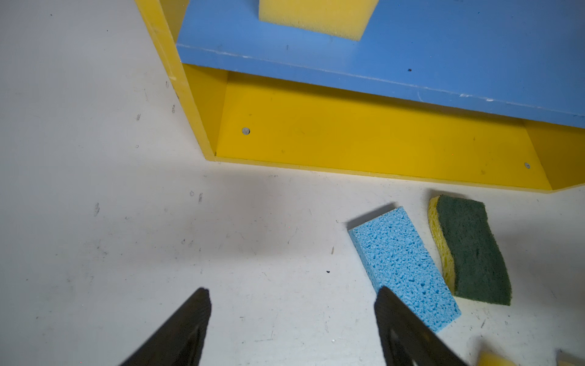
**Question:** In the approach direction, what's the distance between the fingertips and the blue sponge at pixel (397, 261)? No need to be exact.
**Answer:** That'd be 10 centimetres.

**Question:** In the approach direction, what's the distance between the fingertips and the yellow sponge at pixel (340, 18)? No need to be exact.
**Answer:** That'd be 10 centimetres.

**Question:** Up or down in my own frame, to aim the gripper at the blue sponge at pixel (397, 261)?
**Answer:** In the gripper frame, pointing straight at the blue sponge at pixel (397, 261) requires the gripper to move down.

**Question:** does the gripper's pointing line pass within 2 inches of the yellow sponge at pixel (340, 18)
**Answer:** No

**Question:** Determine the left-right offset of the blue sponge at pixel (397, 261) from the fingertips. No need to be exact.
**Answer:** 12 centimetres to the right, more or less.

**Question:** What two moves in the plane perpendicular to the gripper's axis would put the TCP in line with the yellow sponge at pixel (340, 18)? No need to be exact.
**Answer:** Go 3 centimetres to the right and 11 centimetres up.

